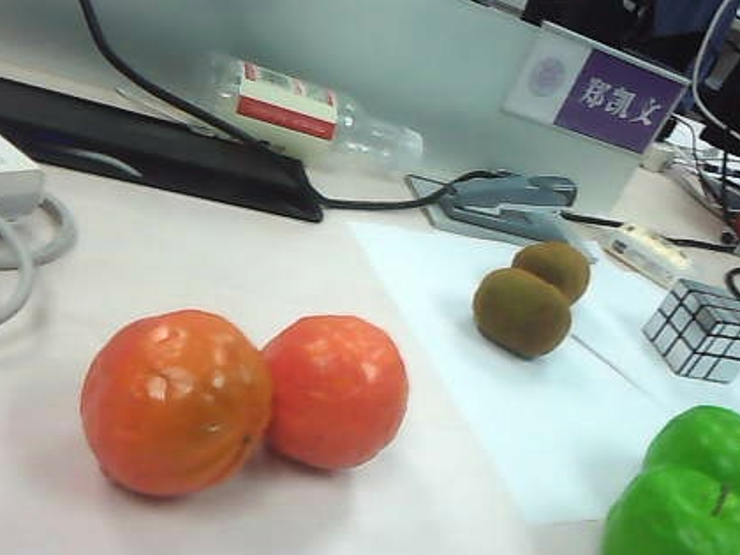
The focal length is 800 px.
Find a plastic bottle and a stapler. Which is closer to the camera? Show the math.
Plastic bottle: at (310, 122), depth ≈ 65.1 cm
Stapler: at (511, 207), depth ≈ 73.1 cm
Compare the depths: 65.1 < 73.1
Closer: plastic bottle
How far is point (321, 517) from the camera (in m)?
0.375
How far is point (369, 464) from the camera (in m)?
0.418
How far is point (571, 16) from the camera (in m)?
2.165
